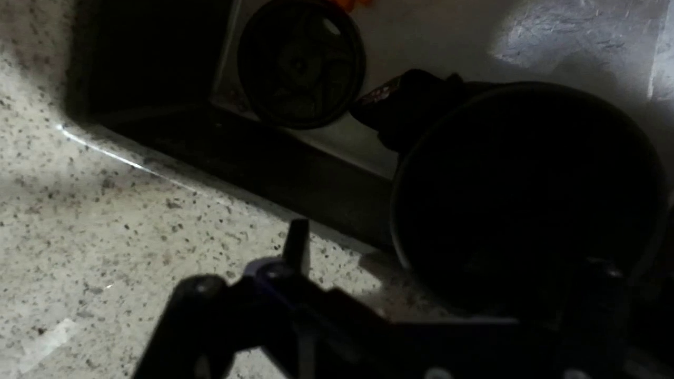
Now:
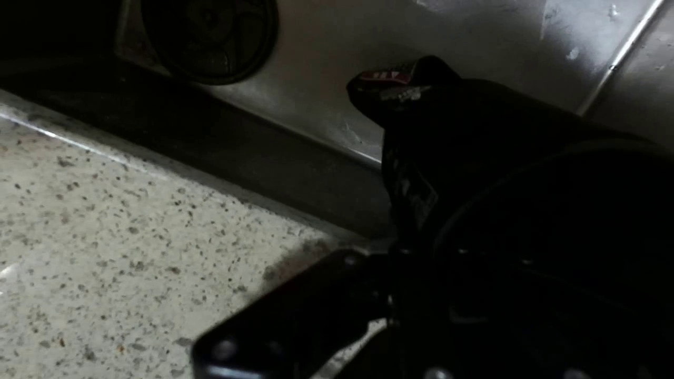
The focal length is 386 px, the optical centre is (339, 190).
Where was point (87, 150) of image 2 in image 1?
[194, 192]
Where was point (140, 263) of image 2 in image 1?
hidden
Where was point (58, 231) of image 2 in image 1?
[158, 273]
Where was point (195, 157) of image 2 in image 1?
[291, 200]
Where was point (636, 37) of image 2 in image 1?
out of view
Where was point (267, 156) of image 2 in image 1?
[357, 200]
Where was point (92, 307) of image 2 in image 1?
hidden
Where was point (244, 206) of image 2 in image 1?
[344, 252]
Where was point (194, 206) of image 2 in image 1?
hidden
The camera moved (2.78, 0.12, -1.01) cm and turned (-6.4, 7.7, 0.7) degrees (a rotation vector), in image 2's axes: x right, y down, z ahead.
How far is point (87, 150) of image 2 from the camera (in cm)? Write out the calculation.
In image 1: (194, 192)
Lens distortion: small
With the camera's turn undone = (194, 192) rotated by (6.4, -7.7, -0.7) degrees = (130, 150)
Shift in x = 130 − 87 = 43 px
Pixels from centre = 130 − 339 = -209 px
Depth = (focal length × move right − pixels from centre × move ahead) ÷ shift = (386 × 2.78 − (-209) × (-1.01)) ÷ 43 = (1073.08 − 211.09) ÷ 43 = 861.99 ÷ 43 = 20.0 cm
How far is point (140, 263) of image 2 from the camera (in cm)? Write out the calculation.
In image 1: hidden, so can't triangulate
Depth ≈ 22.6 cm
